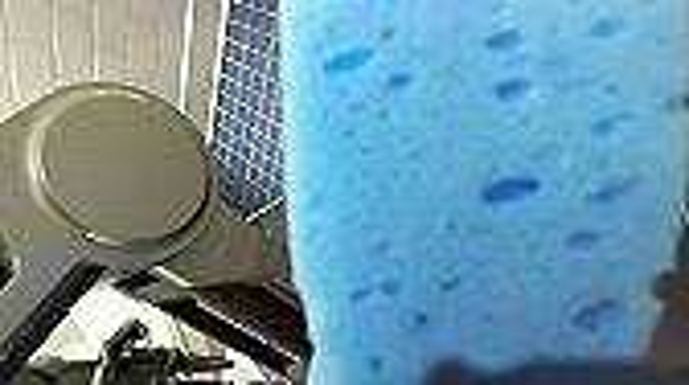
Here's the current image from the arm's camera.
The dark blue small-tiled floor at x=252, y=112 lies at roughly 1.061 meters from the camera.
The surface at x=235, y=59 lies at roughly 1.069 meters from the camera.
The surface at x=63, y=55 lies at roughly 0.823 meters from the camera.
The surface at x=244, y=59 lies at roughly 1.042 meters from the camera.
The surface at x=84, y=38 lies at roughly 0.840 meters from the camera.
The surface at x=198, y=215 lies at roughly 0.255 meters from the camera.
